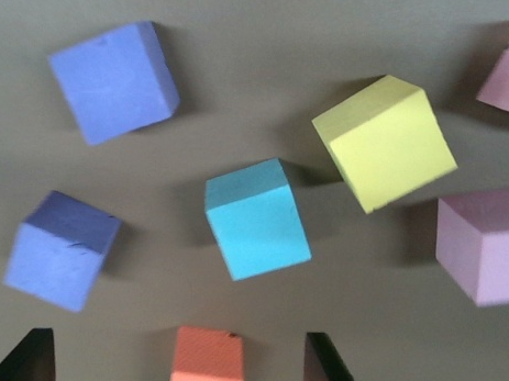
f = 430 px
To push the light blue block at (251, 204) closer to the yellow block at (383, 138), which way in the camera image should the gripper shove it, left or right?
right
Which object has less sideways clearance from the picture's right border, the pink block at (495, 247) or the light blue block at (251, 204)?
the pink block
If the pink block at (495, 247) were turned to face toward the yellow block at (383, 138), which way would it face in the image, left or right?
left
